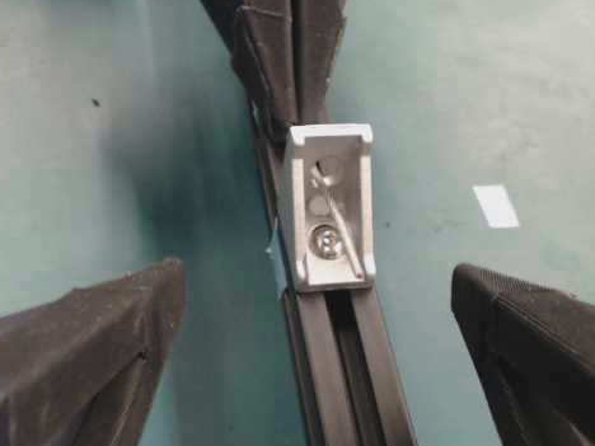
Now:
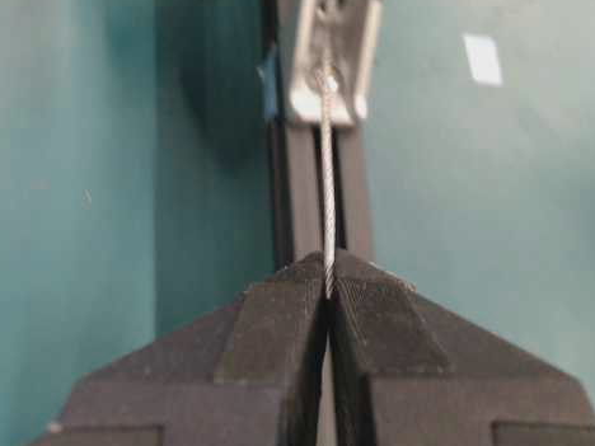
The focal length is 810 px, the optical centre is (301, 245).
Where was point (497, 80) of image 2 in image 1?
[514, 224]
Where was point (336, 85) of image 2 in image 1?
[340, 247]
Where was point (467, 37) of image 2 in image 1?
[476, 187]
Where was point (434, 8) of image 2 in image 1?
[437, 165]
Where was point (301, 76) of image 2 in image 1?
[303, 243]
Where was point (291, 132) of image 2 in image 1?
[304, 303]
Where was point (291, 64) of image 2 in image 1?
[292, 233]
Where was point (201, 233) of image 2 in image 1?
[227, 423]
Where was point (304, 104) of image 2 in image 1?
[311, 272]
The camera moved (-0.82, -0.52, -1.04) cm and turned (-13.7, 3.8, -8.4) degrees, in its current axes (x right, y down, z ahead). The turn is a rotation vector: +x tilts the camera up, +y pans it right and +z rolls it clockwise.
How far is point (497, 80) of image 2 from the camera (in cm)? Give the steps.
Match in image 1: (514, 224)
Lens distortion: small
With the camera's turn undone = (514, 224) rotated by (13.7, -3.8, 8.4) degrees = (478, 56)
Disparity in y = 56 - 80 = -24 px
Pixels from centre = 56 - 245 = -189 px
Depth = (focal length * move down - pixels from centre * move ahead) / disparity = (810 * (-0.52) - (-189) * (-1.04)) / (-24) = (-421.2 - 196.56) / (-24) = -617.76 / (-24) = 25.7 cm
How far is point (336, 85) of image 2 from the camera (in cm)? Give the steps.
Match in image 1: (340, 247)
Lens distortion: small
With the camera's turn undone = (340, 247) rotated by (13.7, -3.8, 8.4) degrees = (300, 52)
Disparity in x = 300 - 336 = -36 px
Pixels from centre = 300 - 301 = -1 px
Depth = (focal length * move right - pixels from centre * move ahead) / disparity = (810 * (-0.82) - (-1) * (-1.04)) / (-36) = (-664.2 - 1.04) / (-36) = -665.24 / (-36) = 18.5 cm
